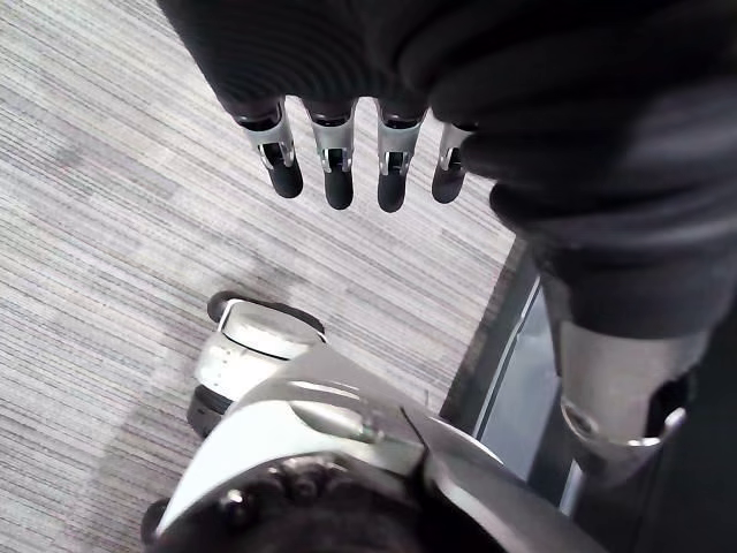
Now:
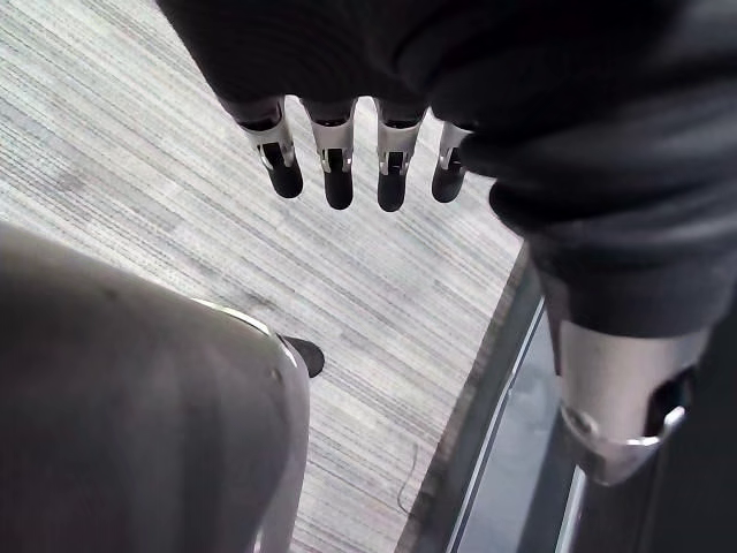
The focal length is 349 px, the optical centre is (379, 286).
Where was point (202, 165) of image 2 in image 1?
[192, 128]
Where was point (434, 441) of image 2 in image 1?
[445, 387]
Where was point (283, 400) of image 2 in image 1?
moved
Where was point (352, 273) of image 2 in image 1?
[354, 228]
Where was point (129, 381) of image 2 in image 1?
moved
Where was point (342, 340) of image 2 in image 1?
[348, 295]
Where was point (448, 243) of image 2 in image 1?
hidden
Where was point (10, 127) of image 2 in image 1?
[6, 108]
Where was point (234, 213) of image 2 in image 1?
[229, 175]
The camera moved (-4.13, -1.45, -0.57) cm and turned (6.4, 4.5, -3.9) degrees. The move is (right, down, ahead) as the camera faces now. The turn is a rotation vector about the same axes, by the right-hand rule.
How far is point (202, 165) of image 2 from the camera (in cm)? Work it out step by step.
Match in image 1: (192, 128)
Lens distortion: small
Without the rotation = (192, 128) rotated by (-6.4, -4.5, 3.9) degrees = (175, 154)
Parallax in x = 175 − 202 = -27 px
Pixels from centre = 175 − 379 = -204 px
Depth = (focal length × move right − pixels from centre × move ahead) ÷ parallax = (349 × (-4.13) − (-204) × (-0.57)) ÷ (-27) = (-1441.37 − 116.28) ÷ (-27) = -1557.65 ÷ (-27) = 57.7 cm
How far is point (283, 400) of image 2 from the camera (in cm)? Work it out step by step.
Match in image 1: it moved, so can't triangulate
Depth ≈ 17.3 cm
